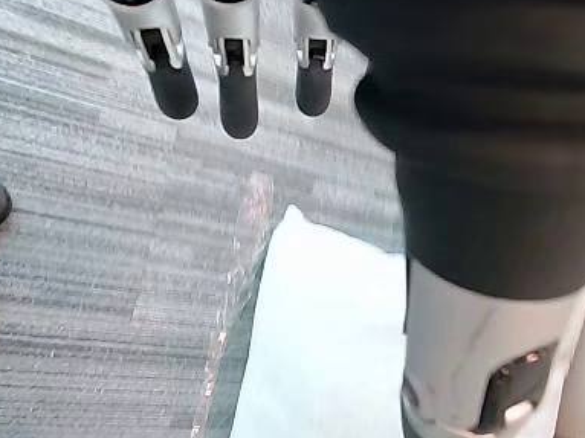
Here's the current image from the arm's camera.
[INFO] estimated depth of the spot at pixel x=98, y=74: 574 mm
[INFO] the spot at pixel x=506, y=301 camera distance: 67 mm
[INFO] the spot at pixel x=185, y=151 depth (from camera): 597 mm
